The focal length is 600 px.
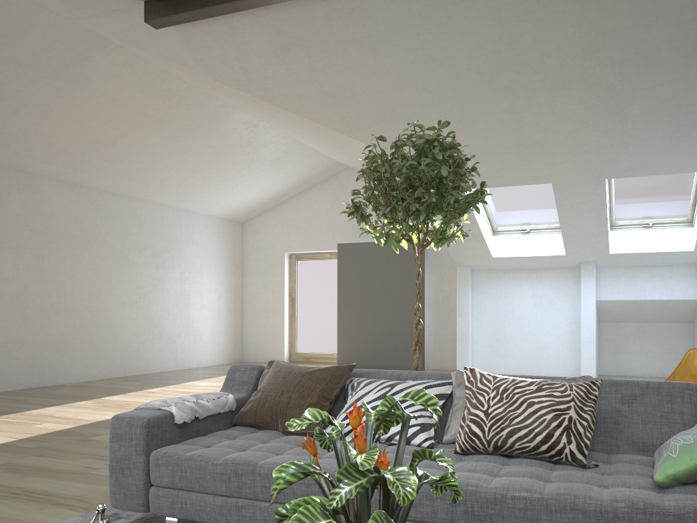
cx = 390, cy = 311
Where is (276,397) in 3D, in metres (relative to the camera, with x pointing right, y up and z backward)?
(-0.54, -0.41, -2.88)

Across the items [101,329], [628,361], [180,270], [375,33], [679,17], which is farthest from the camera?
[180,270]

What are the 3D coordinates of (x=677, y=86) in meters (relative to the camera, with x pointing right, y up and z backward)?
(2.55, 2.00, -5.36)

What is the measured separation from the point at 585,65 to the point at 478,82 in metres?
0.96

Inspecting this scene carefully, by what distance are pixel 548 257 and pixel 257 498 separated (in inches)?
283

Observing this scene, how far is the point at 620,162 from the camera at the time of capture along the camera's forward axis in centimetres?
648

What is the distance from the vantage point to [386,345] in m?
10.6

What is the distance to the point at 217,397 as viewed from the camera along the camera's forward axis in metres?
2.93

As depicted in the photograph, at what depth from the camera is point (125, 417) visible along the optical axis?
99.2 inches

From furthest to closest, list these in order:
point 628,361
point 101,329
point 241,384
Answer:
1. point 628,361
2. point 101,329
3. point 241,384

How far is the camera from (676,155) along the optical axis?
6.25 m

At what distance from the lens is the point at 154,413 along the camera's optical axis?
2556 mm

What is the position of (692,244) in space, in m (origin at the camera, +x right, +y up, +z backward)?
(4.01, 0.89, -8.02)

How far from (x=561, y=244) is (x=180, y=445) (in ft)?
23.4

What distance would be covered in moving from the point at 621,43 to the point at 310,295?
7824 mm

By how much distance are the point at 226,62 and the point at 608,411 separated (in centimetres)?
504

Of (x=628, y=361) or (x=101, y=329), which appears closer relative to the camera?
(x=101, y=329)

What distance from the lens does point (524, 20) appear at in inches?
194

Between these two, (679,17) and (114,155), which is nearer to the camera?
(679,17)

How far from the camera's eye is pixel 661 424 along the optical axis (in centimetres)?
244

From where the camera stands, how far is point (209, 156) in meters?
8.99

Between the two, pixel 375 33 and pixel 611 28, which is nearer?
pixel 611 28

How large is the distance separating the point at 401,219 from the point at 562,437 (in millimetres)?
1503
